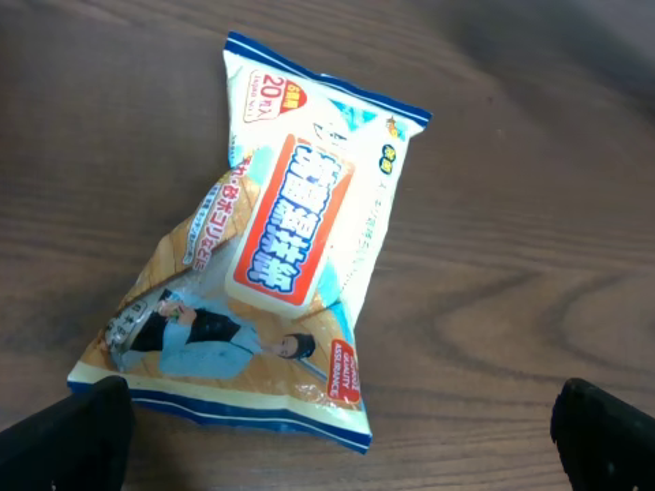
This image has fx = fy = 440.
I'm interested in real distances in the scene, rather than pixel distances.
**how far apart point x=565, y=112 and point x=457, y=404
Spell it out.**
Twelve inches

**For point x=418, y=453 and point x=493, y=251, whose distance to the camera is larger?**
Point x=493, y=251

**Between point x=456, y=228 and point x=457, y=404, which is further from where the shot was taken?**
Point x=456, y=228

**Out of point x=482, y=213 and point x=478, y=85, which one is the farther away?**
Point x=478, y=85

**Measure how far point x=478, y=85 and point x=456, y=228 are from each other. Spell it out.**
Six inches

